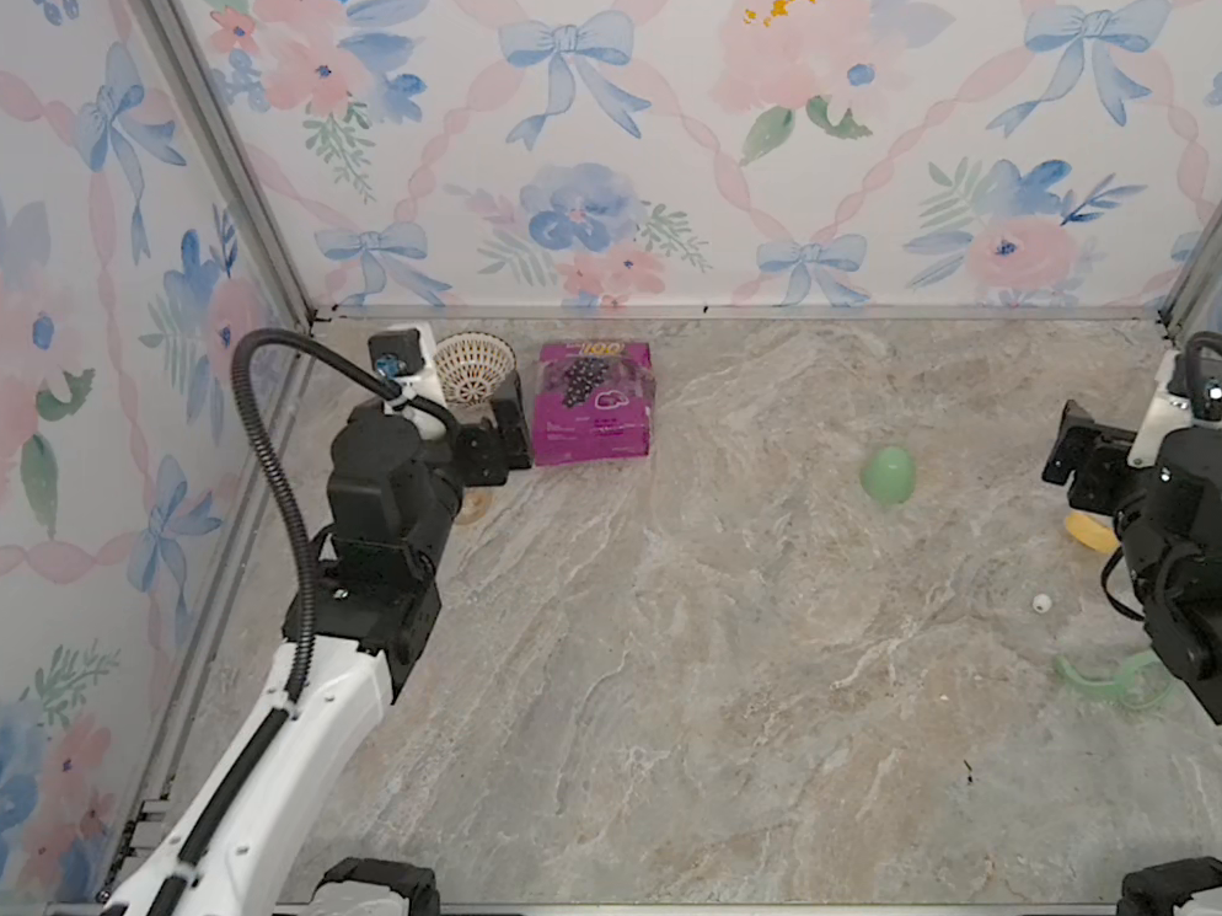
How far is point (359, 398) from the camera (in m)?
1.142
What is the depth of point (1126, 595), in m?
0.978
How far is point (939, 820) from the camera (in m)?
0.834
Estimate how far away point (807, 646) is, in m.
0.944
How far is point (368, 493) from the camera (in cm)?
57.0
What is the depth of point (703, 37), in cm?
98.5
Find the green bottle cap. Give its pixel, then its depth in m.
(889, 473), 1.044 m
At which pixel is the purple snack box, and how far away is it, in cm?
(594, 400), 105.7 cm
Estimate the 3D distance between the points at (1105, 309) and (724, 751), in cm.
82.3
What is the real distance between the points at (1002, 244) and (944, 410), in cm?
24.5
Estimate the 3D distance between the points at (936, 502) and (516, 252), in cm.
61.5
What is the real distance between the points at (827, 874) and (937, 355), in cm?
64.9
